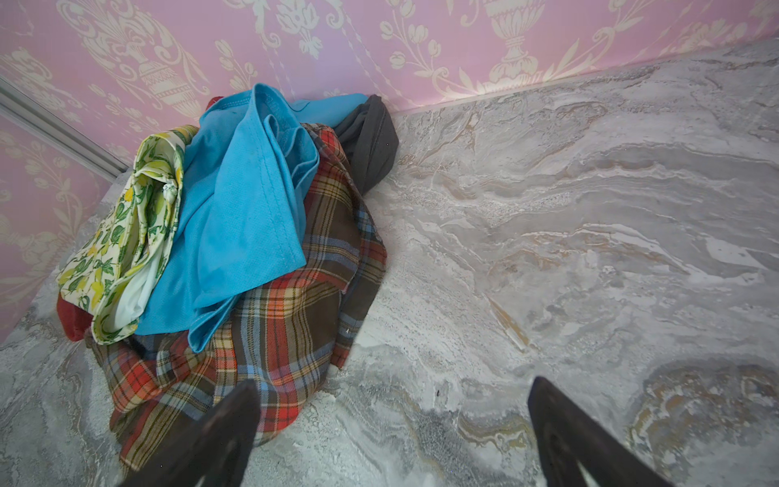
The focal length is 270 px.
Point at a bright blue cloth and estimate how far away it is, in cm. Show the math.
Position in the image: (250, 156)
Edges: (209, 339), (276, 90)
Size in the image = sqrt((276 - 209)**2 + (339 - 90)**2) = 258 px
Actual size ~ 20.8 cm
Depth = focal length * actual size / size in the image = 270 * 20.8 / 258 = 21.8 cm
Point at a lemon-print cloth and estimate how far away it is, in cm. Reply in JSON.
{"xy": [134, 237], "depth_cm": 28.9}
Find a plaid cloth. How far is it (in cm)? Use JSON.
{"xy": [290, 328], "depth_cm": 24.0}
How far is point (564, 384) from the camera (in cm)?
22.1
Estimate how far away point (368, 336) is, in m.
0.286
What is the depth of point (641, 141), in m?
0.298
